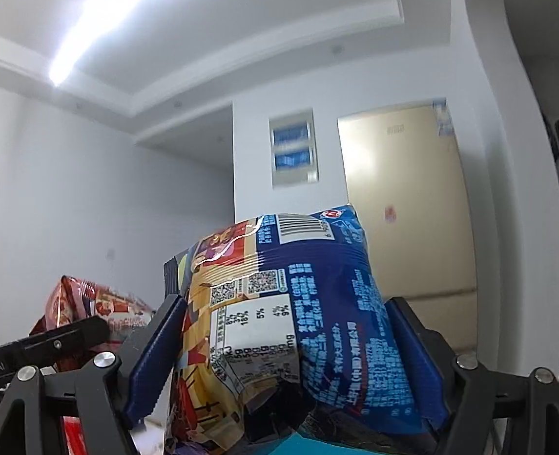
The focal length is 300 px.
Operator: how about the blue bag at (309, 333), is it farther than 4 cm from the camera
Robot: yep
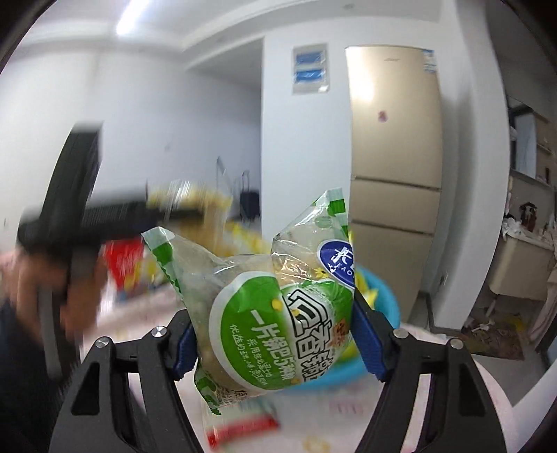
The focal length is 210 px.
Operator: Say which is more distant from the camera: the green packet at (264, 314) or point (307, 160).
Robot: point (307, 160)
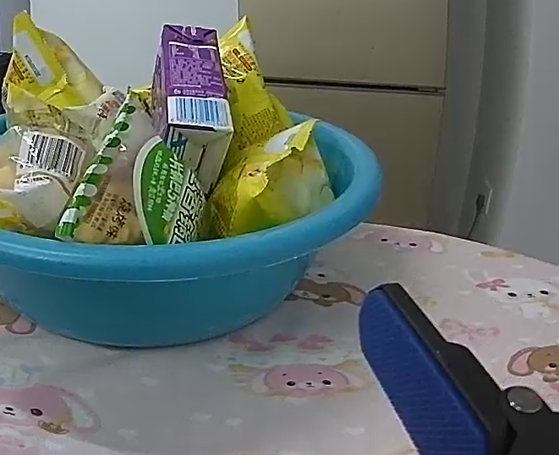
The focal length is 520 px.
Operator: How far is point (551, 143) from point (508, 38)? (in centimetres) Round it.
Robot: 33 cm
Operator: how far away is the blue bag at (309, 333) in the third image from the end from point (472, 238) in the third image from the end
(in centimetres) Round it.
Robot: 123 cm
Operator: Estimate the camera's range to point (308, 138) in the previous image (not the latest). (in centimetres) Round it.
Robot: 169 cm
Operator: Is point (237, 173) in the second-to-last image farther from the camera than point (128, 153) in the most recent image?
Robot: yep
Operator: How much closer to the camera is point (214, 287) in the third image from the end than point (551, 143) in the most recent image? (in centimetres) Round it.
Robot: 122 cm
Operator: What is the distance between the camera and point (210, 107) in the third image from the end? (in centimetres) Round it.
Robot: 238 cm
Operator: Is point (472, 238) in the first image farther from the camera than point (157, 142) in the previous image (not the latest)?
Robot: nope
